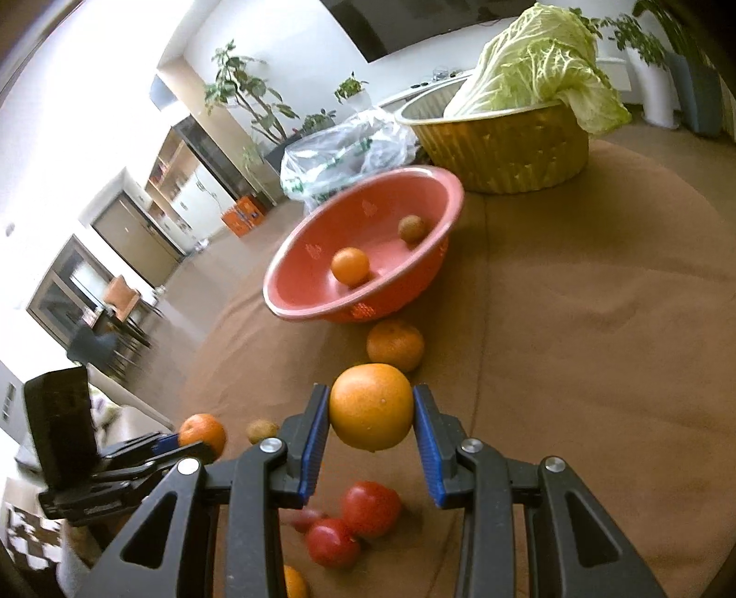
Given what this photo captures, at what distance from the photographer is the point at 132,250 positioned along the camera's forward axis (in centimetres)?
371.0

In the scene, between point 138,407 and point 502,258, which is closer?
point 502,258

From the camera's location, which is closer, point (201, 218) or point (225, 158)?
point (225, 158)

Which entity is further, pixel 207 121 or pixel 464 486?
pixel 207 121

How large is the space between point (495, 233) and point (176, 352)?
266.3 centimetres

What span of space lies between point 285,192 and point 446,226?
0.257 m

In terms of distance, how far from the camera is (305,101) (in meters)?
2.001

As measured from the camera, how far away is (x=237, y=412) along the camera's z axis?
247 millimetres

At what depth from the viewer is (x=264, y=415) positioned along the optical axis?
226mm

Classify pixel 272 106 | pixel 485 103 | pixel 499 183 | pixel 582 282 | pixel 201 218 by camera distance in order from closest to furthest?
pixel 582 282 → pixel 485 103 → pixel 499 183 → pixel 272 106 → pixel 201 218

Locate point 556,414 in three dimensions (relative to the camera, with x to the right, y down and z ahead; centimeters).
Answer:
(9.9, 5.9, 11.6)

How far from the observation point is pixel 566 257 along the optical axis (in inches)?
6.86

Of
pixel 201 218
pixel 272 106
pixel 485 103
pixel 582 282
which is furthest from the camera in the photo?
pixel 201 218

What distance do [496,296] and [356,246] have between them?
6.82 inches

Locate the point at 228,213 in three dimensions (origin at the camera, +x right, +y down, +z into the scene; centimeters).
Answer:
(-157.8, -99.1, 285.7)

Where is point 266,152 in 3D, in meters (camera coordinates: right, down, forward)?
(-1.031, -1.515, 2.518)

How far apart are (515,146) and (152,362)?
3.334 metres

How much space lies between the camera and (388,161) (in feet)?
0.992

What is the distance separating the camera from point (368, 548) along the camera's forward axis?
11.3 cm

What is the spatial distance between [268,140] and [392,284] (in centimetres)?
292.4

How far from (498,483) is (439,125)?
0.267 meters

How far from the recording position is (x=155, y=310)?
329.3 centimetres

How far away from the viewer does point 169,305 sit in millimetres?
3200
